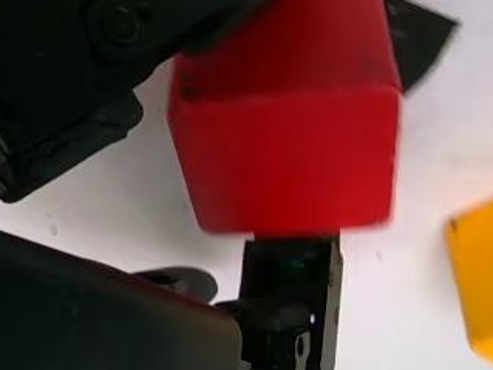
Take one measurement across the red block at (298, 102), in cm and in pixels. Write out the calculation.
True span ~ 4.5 cm
Opposite edges: (170, 130), (400, 80)
Apparent span = sqrt((400 - 170)**2 + (130 - 80)**2) = 235 px
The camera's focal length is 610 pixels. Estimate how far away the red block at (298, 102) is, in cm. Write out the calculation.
Distance from the camera = focal length * true span / apparent span = 610 * 4.5 / 235 = 11.7 cm
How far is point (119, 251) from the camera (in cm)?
25.5
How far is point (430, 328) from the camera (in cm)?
28.8
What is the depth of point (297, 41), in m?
0.124
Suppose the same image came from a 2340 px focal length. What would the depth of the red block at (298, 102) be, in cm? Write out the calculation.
Distance from the camera = focal length * true span / apparent span = 2340 * 4.5 / 235 = 44.8 cm
